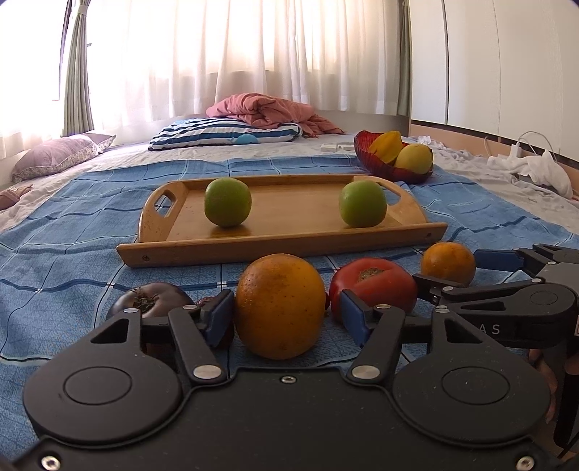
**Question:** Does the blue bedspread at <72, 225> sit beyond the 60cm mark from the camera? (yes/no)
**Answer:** no

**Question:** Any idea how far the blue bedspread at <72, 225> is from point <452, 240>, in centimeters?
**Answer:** approximately 55.9cm

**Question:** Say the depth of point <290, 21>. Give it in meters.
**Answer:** approximately 1.390m

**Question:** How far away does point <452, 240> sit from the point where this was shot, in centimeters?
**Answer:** approximately 30.5cm

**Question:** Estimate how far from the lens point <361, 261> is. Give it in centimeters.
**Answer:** approximately 20.1cm

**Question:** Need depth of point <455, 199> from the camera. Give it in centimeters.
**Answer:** approximately 47.1cm

